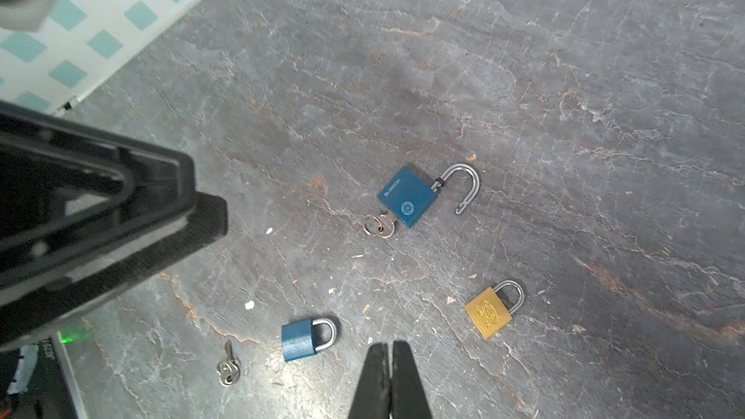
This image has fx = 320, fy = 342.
If the image were flipped top-to-bottom, would the small blue padlock located at (298, 338) lie to the left or right of the gold padlock located at (489, 314)?
Answer:
left
Should someone behind the camera, looking the same way, grab the gold padlock located at (489, 314) with their right or left hand if they want to reach across their body?
Answer:
left
